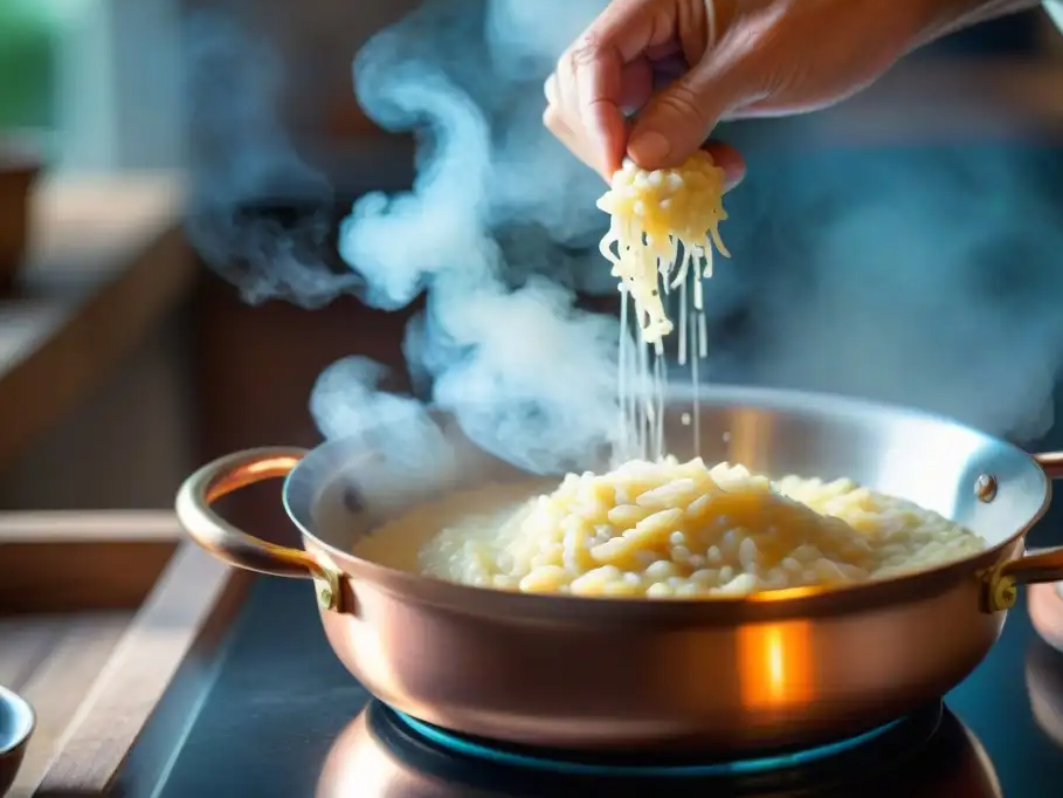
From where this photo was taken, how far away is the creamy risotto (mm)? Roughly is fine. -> 889
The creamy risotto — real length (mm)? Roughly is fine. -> 246
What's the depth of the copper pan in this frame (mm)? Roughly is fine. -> 793
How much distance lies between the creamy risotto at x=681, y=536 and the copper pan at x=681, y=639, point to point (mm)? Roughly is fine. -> 100
